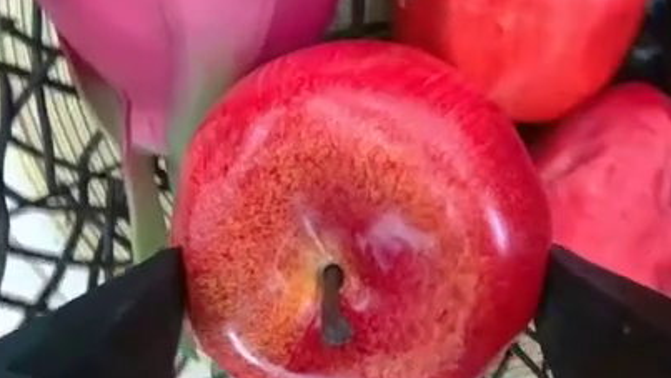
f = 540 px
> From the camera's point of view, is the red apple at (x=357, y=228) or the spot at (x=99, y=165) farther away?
The farther one is the spot at (x=99, y=165).
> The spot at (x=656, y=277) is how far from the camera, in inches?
Depth: 6.3 inches.
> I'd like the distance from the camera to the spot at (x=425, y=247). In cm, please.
I'd estimate 9.1 centimeters.
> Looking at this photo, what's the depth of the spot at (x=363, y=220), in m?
The spot at (x=363, y=220) sits about 0.093 meters away.
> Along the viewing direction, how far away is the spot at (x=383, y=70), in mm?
That's 96 millimeters.
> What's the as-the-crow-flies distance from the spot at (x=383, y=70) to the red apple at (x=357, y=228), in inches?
Roughly 1.1 inches in a straight line.
